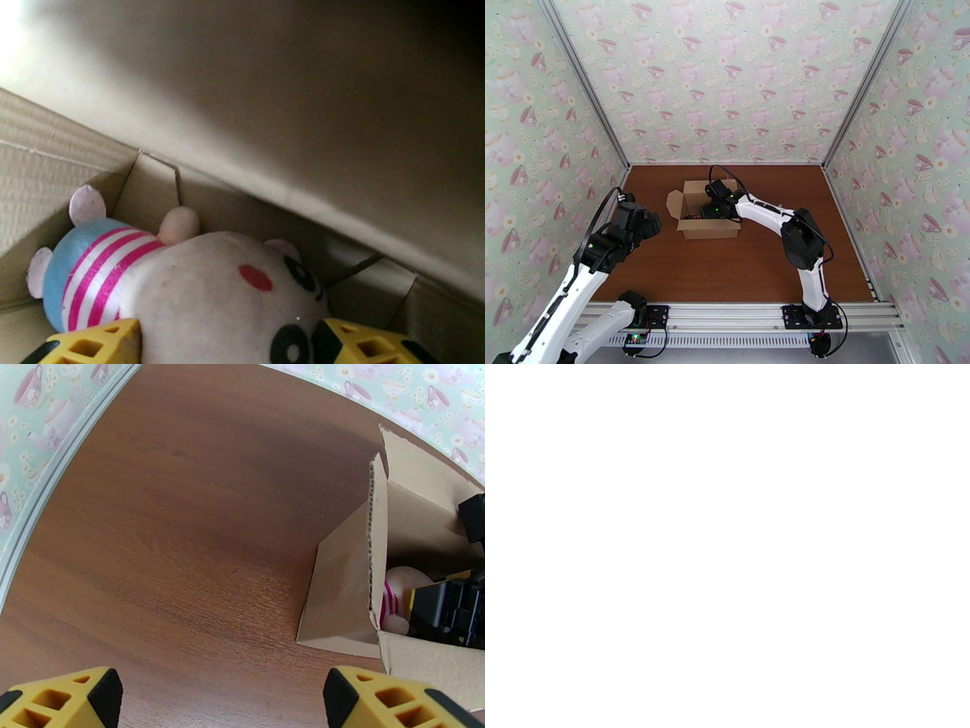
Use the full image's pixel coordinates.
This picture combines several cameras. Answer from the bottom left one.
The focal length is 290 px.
What's the sideways correction so the jaws line up with the doll located at (399,586)? Reply in plain English.
Just about 0.181 meters to the right.
Still short of the doll located at (399,586) after the jaws advance 0.2 meters straight ahead? (Y/N)
N.
